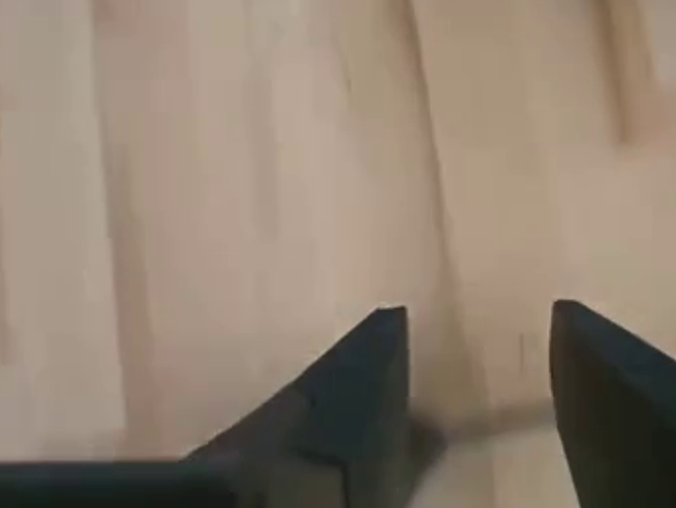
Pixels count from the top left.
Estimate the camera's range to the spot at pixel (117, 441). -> 272 mm.
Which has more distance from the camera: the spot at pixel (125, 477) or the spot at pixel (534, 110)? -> The spot at pixel (534, 110).
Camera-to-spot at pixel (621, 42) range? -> 243 mm.
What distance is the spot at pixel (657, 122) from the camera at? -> 238 mm.
